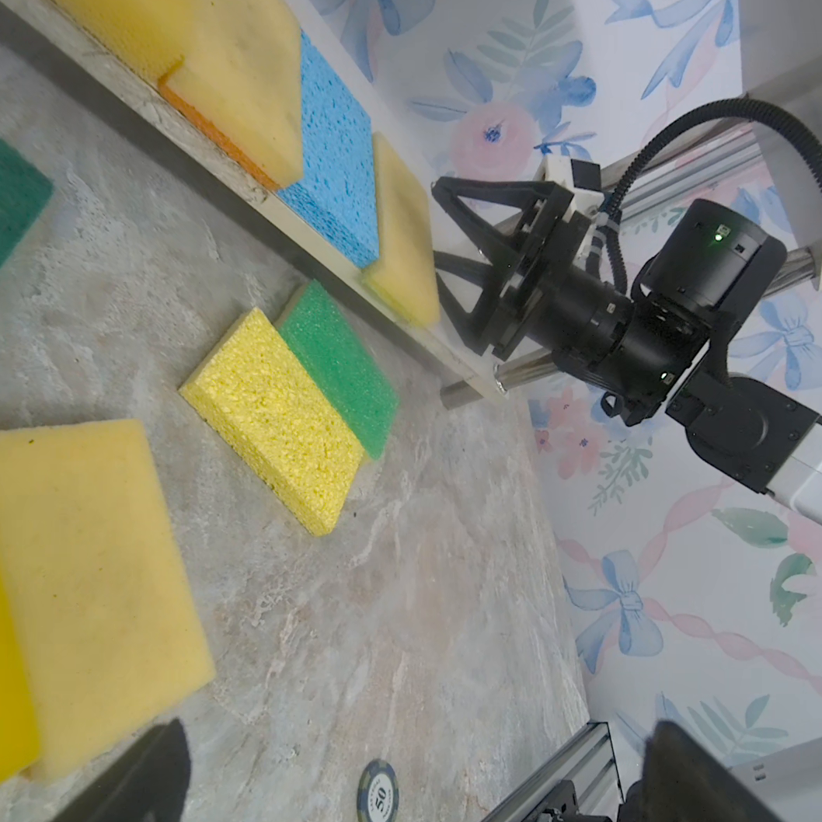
Gripper needs to go left or right to reach the pale yellow sponge at pixel [253, 391]?
Options: right | left
left
What depth does the camera see the pale yellow sponge at pixel [253, 391] at?
Options: 31 cm | 46 cm
31 cm
Give me the in-plane correction for aiming the gripper at the blue sponge at pixel [331, 197].
Options: left by 5 cm / down by 7 cm | right by 5 cm / down by 7 cm | left by 5 cm / up by 7 cm | right by 5 cm / up by 7 cm
left by 5 cm / up by 7 cm
does the gripper need to shift right to line up with the green sponge at pixel [315, 330]
Options: Yes | No
No
Please tell me the depth of the blue sponge at pixel [331, 197] as seen from the camera.
Options: 31 cm | 15 cm
31 cm
Distance the end effector must still advance to draw even with the green sponge at pixel [315, 330]?
Options: 30 cm | 14 cm
30 cm
